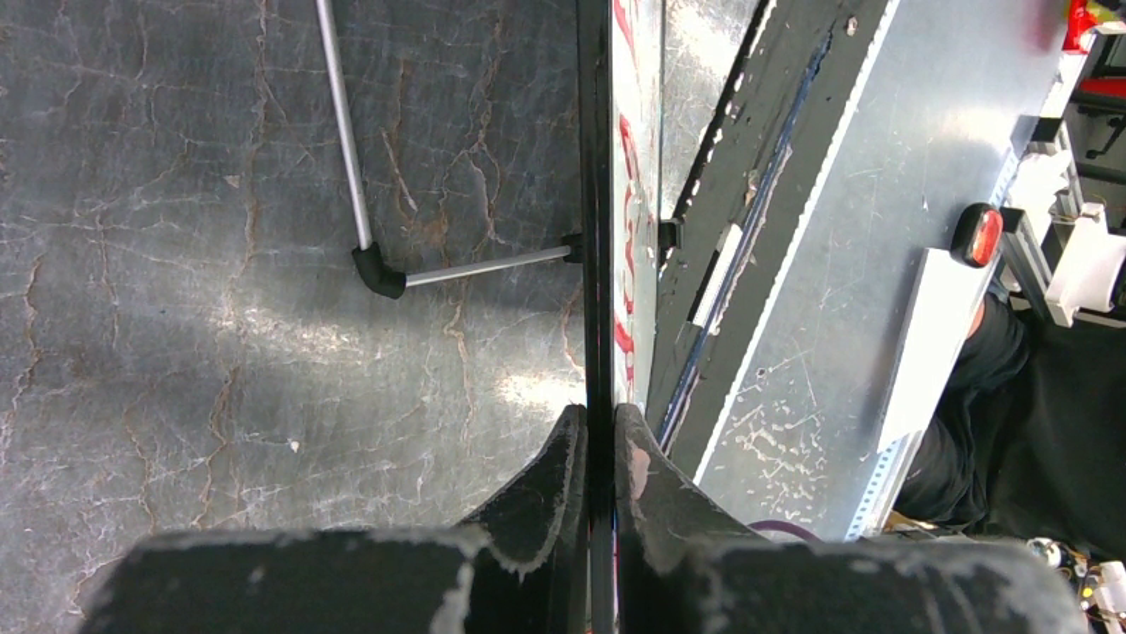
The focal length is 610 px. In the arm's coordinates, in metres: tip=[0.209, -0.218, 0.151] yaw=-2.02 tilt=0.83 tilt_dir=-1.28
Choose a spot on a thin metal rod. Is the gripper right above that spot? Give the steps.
Thin metal rod: at (351, 170)
Spot straight below the gripper: (385, 292)
Gap right in the picture ≈ -0.007 m
Gap up in the picture ≈ 0.050 m
Picture right, in the arm's axes = (cos(yaw), sin(yaw)) = (cos(-2.02), sin(-2.02)) = (-0.434, -0.901)
Picture up, in the arm's axes = (-sin(yaw), cos(yaw)) = (0.901, -0.434)
Move = gap right · picture right + gap up · picture up = -0.007 · (-0.434, -0.901) + 0.050 · (0.901, -0.434) = (0.048, -0.015) m
Target = tip + move = (0.209, -0.218) + (0.048, -0.015) = (0.257, -0.233) m
Length of the move = √(0.048² + (-0.015)²) = 0.050 m
Lined up (within 0.02 m)? 0.050 ≥ 0.02, so no
